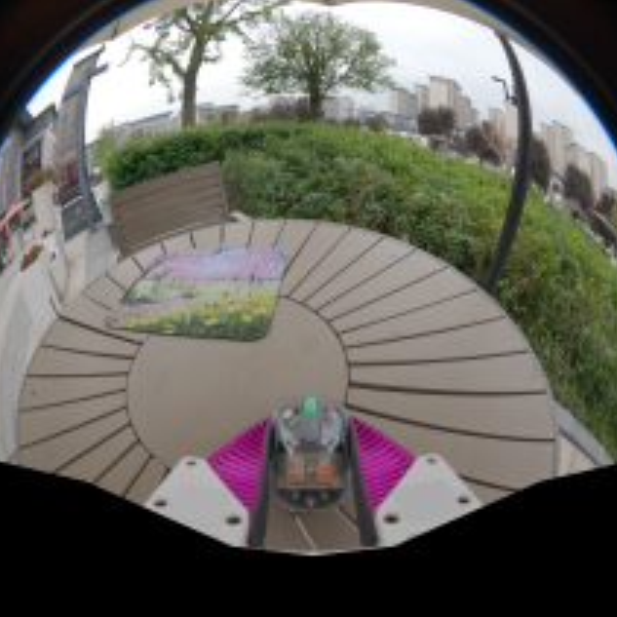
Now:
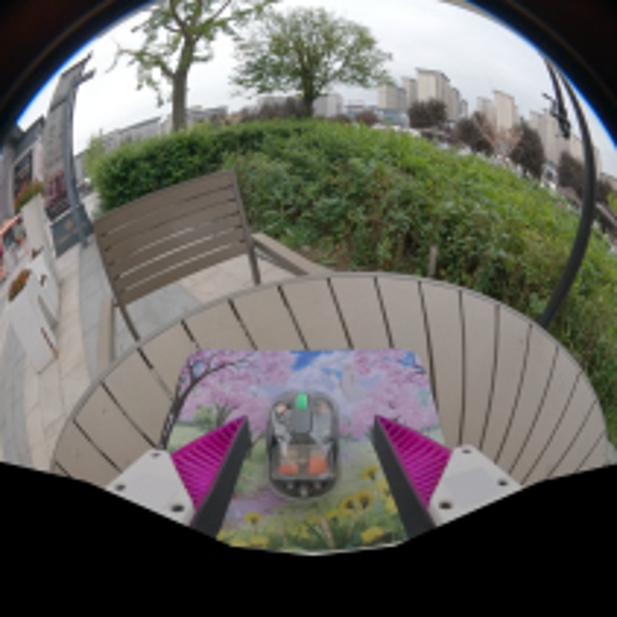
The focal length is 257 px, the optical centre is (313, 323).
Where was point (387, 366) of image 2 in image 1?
[261, 257]
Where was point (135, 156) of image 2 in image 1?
[145, 150]
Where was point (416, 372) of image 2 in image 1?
[279, 260]
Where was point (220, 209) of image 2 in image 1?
[206, 191]
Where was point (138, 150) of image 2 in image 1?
[148, 144]
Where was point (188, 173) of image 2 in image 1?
[193, 168]
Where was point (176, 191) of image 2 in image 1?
[174, 177]
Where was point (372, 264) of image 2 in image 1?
hidden
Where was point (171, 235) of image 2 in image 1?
[167, 210]
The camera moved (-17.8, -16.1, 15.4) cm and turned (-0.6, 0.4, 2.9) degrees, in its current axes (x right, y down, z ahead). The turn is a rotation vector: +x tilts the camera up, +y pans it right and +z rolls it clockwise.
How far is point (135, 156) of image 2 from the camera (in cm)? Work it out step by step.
In image 1: (145, 150)
Lens distortion: too large to triangulate
Depth by eye ≈ 186.1 cm
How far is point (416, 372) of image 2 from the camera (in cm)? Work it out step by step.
In image 1: (279, 260)
Lens distortion: too large to triangulate
Depth by eye ≈ 26.1 cm
